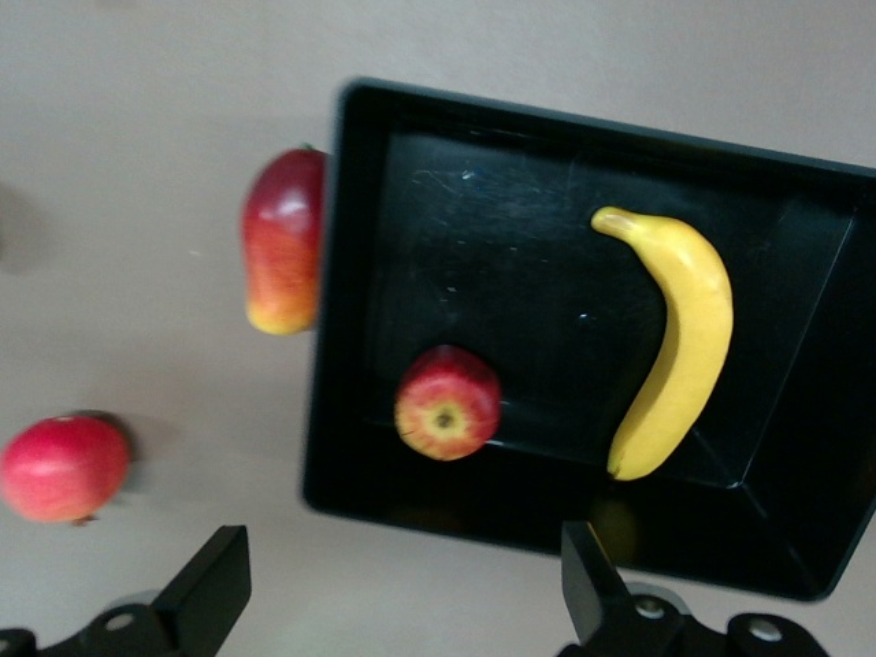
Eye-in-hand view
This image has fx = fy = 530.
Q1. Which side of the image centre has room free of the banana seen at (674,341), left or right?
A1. left

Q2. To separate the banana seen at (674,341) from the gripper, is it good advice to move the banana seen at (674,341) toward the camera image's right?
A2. yes

